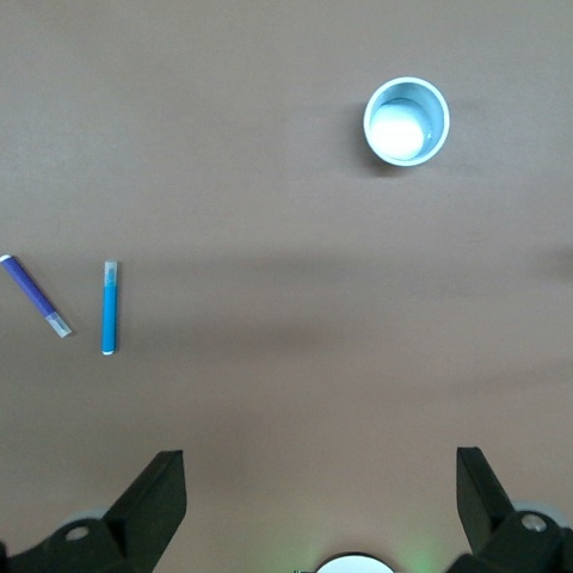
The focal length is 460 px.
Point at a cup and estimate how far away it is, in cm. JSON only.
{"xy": [405, 112], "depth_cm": 56.4}
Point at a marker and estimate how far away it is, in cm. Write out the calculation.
Location: (10, 263)
Edge pixels: (4, 256), (67, 334)
Size in the image = √((67 - 4)² + (334 - 256)²) = 100 px
Actual size ≈ 13.1 cm
Depth = focal length × actual size / size in the image = 460 × 13.1 / 100 = 60.3 cm
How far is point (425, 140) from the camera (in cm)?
57.4
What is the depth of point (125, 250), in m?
0.620
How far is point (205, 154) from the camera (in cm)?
59.2
